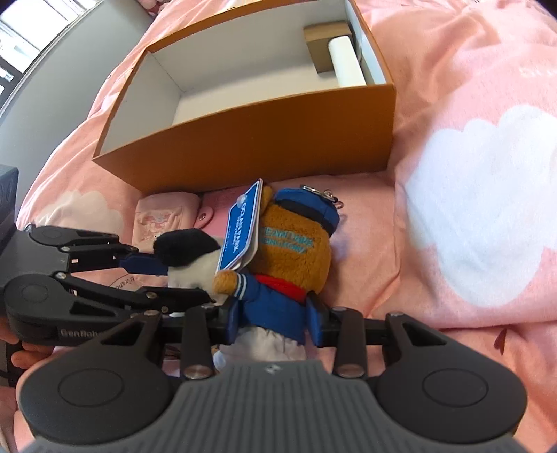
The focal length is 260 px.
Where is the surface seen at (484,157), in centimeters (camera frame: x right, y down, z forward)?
(12.0, -4.4, 10.9)

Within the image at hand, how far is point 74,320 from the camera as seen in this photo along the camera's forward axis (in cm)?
9.9

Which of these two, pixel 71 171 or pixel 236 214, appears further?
pixel 71 171

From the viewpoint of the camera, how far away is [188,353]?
63mm

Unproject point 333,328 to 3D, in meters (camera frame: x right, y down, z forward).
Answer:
(0.022, 0.035, 0.091)

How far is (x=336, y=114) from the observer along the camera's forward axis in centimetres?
17.7

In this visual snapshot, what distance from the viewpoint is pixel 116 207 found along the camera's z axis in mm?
293

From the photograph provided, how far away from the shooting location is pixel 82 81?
1.066 meters

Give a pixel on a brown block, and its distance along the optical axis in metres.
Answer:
[319,45], 0.263 metres

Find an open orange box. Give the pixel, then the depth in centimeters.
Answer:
(265, 139), 21.0 centimeters

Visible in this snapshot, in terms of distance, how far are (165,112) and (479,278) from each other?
0.433 metres

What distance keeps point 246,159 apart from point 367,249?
0.136 metres

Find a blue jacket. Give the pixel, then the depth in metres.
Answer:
[271, 312], 0.123 metres

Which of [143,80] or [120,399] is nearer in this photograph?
[120,399]

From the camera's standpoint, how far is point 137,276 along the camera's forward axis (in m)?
0.273

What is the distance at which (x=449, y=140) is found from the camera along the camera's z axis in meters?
0.132

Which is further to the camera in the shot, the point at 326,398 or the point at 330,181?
the point at 330,181

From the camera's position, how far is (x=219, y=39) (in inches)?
11.45

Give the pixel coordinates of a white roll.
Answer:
(345, 63)

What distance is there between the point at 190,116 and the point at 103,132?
0.503 ft

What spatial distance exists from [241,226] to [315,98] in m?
0.106
